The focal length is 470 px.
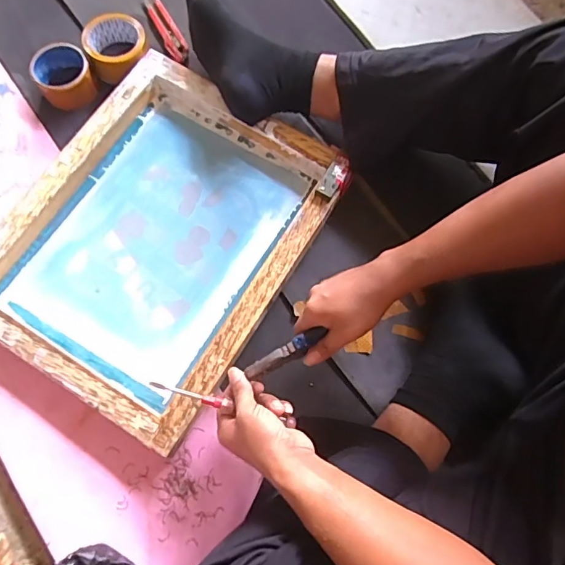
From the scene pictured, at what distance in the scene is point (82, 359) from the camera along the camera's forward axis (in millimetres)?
634

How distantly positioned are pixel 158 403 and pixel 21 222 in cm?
30.9

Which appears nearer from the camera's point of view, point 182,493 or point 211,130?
point 182,493

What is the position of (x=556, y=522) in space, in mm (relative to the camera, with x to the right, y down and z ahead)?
(234, 206, 396)

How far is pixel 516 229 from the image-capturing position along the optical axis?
0.42 metres

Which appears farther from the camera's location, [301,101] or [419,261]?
[301,101]

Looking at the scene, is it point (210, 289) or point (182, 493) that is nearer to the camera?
point (182, 493)

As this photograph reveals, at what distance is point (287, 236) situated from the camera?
2.130 ft

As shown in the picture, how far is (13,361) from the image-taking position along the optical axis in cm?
62.4

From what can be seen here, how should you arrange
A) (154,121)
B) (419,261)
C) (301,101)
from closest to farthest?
1. (419,261)
2. (301,101)
3. (154,121)

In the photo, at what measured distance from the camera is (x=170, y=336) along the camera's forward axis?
63.7cm

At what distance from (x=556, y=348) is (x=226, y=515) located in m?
0.44

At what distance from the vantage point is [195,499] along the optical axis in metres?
0.59

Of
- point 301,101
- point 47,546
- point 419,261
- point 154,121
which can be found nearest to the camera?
point 419,261

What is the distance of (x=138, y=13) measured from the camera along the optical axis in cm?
79.8

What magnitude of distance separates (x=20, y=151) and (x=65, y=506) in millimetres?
504

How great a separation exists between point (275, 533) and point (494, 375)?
12.17 inches

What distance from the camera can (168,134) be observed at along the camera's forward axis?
73.4 centimetres

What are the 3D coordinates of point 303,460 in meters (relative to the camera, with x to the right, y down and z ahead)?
(0.021, 0.181, 0.477)

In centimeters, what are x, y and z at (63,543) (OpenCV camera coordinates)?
(-26.2, 31.2, 56.7)

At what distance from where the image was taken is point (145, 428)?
0.57 metres

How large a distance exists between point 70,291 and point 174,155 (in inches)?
9.91

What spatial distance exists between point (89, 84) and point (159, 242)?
26.7 centimetres
